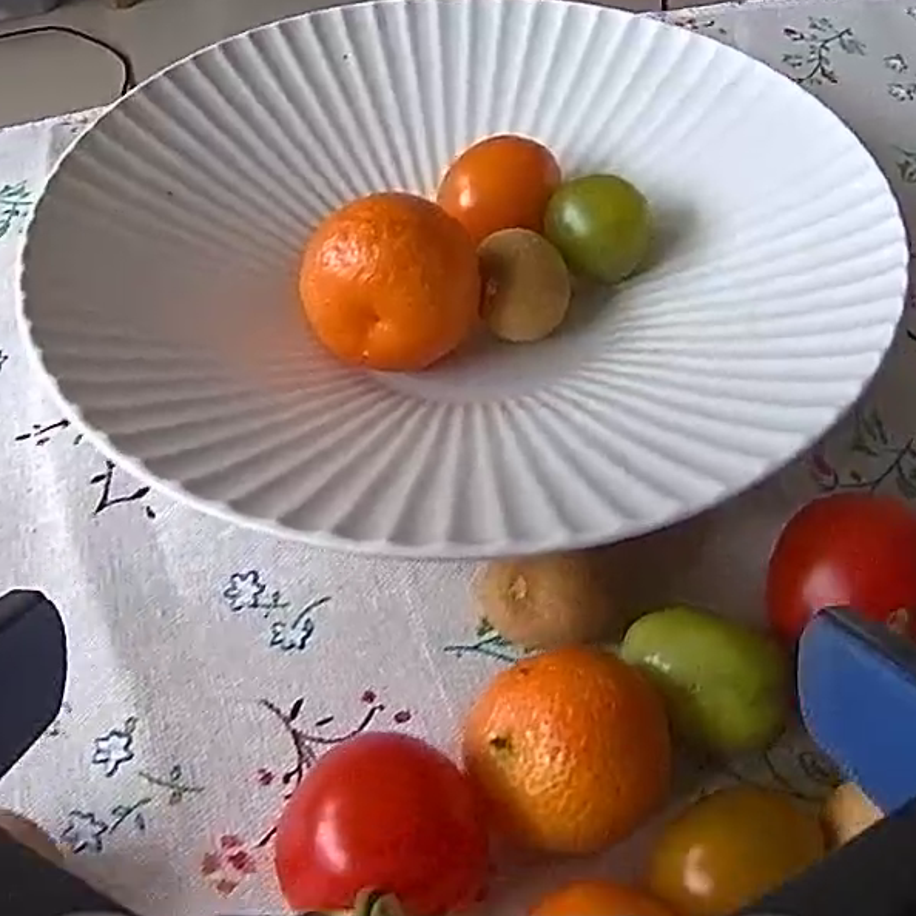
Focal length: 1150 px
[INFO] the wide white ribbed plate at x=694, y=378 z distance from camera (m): 0.247
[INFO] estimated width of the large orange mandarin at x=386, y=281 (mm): 41
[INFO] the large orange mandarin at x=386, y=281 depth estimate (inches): 9.9
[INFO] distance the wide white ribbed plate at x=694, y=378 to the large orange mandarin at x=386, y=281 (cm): 7.1
